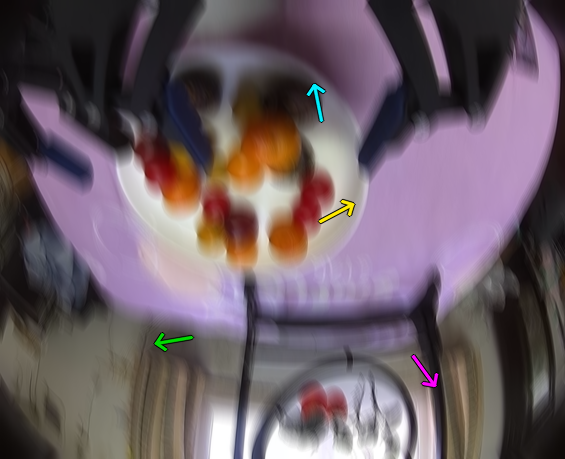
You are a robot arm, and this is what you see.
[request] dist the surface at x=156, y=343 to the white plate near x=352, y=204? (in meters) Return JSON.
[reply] {"result_m": 1.110}
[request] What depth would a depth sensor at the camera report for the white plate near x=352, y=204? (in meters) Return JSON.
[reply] {"result_m": 0.201}
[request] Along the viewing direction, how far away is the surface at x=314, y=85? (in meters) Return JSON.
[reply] {"result_m": 0.127}
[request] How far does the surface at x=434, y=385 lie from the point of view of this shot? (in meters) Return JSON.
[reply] {"result_m": 0.240}
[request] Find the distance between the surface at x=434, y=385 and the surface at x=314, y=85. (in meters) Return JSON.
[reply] {"result_m": 0.471}
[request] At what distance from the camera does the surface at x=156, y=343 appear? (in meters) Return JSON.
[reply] {"result_m": 0.819}
